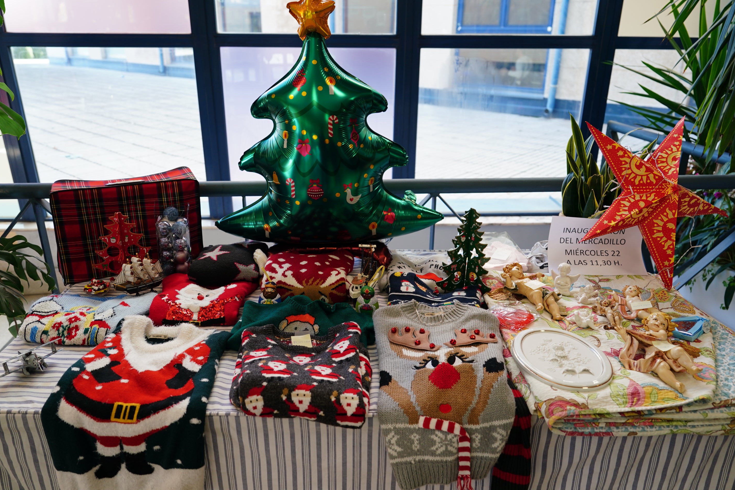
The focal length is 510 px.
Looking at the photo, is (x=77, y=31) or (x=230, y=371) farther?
(x=77, y=31)

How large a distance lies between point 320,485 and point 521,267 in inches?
29.1

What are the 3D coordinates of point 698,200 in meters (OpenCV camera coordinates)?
(0.82, -0.11, 1.28)

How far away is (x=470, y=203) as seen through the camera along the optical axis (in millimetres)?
3281

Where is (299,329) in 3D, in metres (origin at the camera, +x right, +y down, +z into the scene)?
(-0.15, 0.19, 1.16)

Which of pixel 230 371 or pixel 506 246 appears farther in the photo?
pixel 506 246

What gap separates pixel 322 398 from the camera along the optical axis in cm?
94

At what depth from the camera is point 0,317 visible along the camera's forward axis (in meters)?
2.64

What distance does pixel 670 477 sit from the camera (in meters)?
1.04

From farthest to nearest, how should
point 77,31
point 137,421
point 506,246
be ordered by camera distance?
1. point 77,31
2. point 506,246
3. point 137,421

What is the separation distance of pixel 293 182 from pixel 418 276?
398 mm

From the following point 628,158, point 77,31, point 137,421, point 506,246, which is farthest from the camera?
point 77,31

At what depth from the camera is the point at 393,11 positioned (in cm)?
269

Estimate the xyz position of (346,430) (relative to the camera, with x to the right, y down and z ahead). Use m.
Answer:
(-0.04, 0.35, 0.97)

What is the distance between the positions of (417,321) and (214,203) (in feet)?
6.89

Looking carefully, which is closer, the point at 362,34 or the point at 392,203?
the point at 392,203

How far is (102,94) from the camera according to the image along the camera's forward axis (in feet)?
9.42

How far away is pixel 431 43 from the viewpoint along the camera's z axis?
2738mm

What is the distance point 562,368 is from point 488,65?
7.46 feet

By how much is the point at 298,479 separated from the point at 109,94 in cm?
262

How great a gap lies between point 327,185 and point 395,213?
0.21 meters

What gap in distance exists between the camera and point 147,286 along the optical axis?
1.34 metres

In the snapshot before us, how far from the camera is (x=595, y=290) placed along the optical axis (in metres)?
1.28
